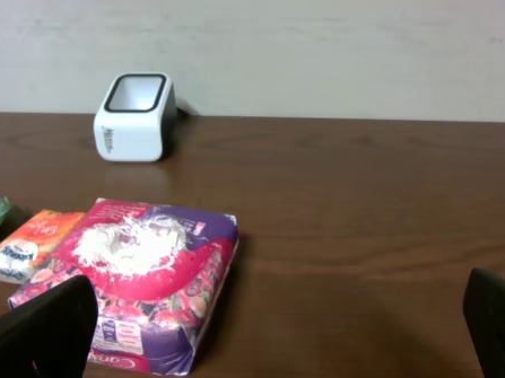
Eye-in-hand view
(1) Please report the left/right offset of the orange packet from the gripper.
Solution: left by 213mm
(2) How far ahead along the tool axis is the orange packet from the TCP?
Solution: approximately 164mm
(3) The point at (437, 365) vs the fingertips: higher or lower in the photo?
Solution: lower
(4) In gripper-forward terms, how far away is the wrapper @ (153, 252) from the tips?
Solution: approximately 137mm
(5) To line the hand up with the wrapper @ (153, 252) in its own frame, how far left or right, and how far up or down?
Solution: left by 85mm, down by 84mm
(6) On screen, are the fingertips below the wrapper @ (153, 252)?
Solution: yes
